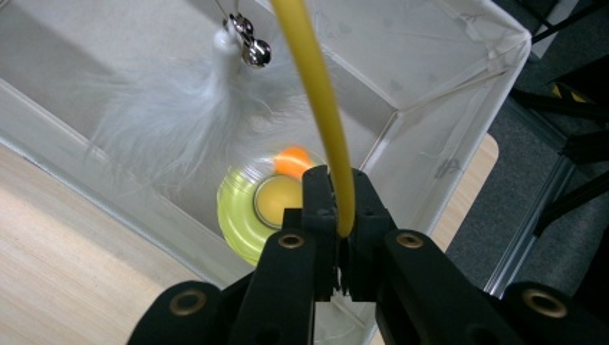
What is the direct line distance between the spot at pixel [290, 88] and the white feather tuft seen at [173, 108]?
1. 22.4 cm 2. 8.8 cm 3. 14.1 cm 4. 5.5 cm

3

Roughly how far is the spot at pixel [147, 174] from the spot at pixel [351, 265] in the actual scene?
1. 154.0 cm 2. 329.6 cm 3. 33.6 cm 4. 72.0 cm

3

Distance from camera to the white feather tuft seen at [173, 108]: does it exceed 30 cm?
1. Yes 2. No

1

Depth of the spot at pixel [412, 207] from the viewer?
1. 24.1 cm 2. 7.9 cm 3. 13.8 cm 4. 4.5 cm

1

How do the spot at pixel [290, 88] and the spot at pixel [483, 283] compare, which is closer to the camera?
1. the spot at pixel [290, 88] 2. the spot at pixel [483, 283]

1

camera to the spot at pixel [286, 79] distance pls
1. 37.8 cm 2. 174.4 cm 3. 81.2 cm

1

